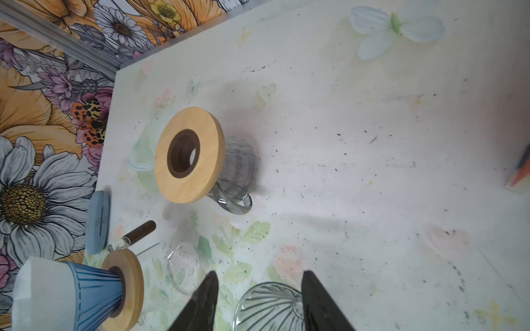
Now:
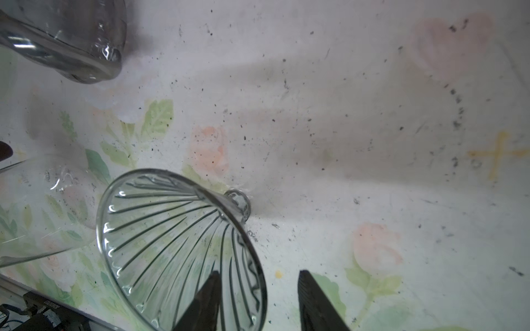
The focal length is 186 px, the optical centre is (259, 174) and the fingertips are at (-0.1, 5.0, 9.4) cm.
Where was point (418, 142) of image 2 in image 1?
[437, 293]
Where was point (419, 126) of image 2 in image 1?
[437, 283]
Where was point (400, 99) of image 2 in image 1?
[421, 263]
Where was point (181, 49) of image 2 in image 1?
[282, 198]
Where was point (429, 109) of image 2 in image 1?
[442, 274]
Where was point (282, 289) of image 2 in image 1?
out of view
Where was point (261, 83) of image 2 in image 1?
[330, 230]
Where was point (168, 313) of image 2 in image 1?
out of view
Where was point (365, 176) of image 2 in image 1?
[402, 308]
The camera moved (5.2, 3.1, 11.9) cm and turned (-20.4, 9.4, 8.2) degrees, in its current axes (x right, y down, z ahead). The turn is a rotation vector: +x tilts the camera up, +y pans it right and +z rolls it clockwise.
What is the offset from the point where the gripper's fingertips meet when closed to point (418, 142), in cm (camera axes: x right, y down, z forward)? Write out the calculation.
In image 1: (437, 293)
Lens distortion: small, but non-square pixels can throw off triangulation
Depth ≈ 12.0 cm
Right of the camera = (x - centre x) * depth / focal length = (418 - 259) * 12.0 / 186 = 10.3 cm
Down from the camera = (y - centre y) * depth / focal length = (142 - 174) * 12.0 / 186 = -2.1 cm
From the fingertips = (right, down, depth) - fingertips = (10.3, -2.1, 12.0) - (-0.1, 5.0, 9.4) = (10.4, -7.1, 2.6) cm
Would the fingertips close on that exact spot? no
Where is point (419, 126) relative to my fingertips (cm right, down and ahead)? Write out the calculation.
In image 1: (437, 283)
Lens distortion: small, but non-square pixels can throw off triangulation
Depth ≈ 11.8 cm
Right of the camera ≈ 10.2 cm
Down from the camera ≈ -2.9 cm
From the fingertips = (right, down, depth) - fingertips = (10.2, -2.9, 11.8) - (-0.1, 5.0, 9.4) = (10.3, -7.9, 2.4) cm
Would the fingertips close on that exact spot? no
